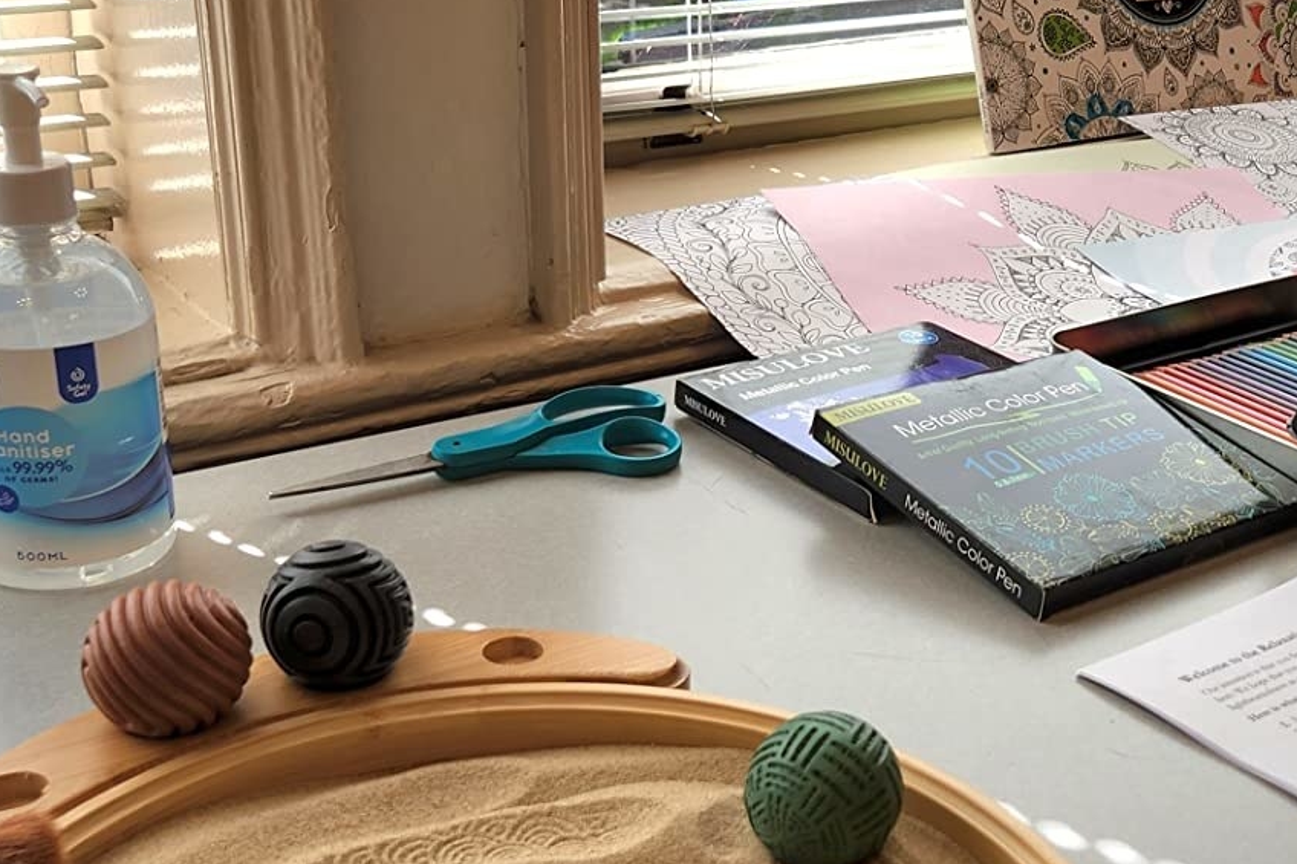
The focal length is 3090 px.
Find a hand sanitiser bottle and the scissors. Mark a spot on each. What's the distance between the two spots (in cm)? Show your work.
Hand sanitiser bottle: pixel (49, 376), depth ~ 108.5 cm
Scissors: pixel (542, 441), depth ~ 123.8 cm
Offset in the image plane ~ 15.6 cm
Depth offset = 123.8 - 108.5 = 15.3 cm
Distance = sqrt(offset in the image plane**2 + depth offset**2) = sqrt(15.6**2 + 15.3**2) = 21.9 cm
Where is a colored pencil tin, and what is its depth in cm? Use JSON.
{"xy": [1279, 369], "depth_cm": 132.5}
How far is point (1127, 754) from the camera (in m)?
1.059
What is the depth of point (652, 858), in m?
0.961
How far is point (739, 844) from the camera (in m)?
0.969
